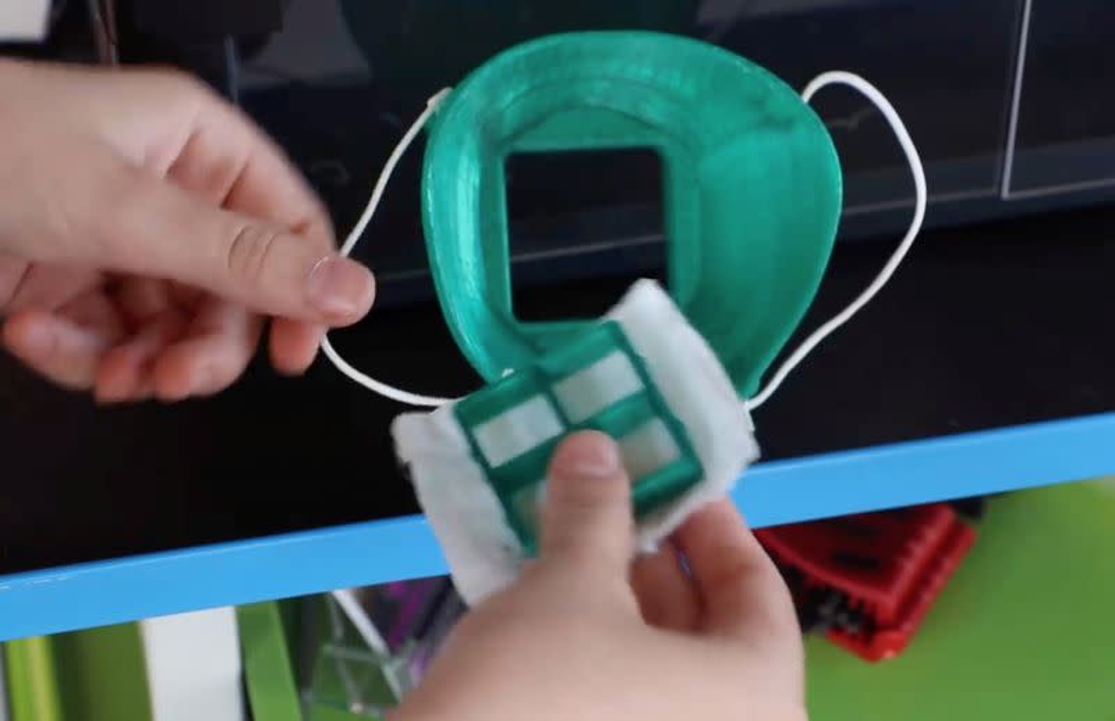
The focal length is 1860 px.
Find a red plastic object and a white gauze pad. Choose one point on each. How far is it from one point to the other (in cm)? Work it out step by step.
Red plastic object: pixel (873, 571), depth ≈ 65.6 cm
White gauze pad: pixel (643, 448), depth ≈ 42.5 cm
Offset in the image plane ≈ 10.7 cm
Depth offset = 65.6 − 42.5 = 23.1 cm
Straight-line distance = √(offset in the image plane² + depth offset²) = √(10.7² + 23.1²) = 25.5 cm
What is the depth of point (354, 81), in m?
0.52
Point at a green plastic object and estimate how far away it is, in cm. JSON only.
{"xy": [707, 186], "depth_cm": 49.7}
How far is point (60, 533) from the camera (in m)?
0.48
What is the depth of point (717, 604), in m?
0.43
